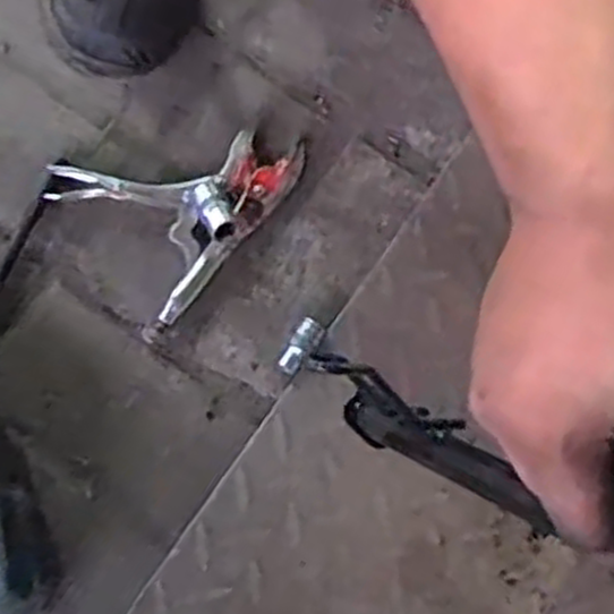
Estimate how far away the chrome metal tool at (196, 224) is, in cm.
63.1
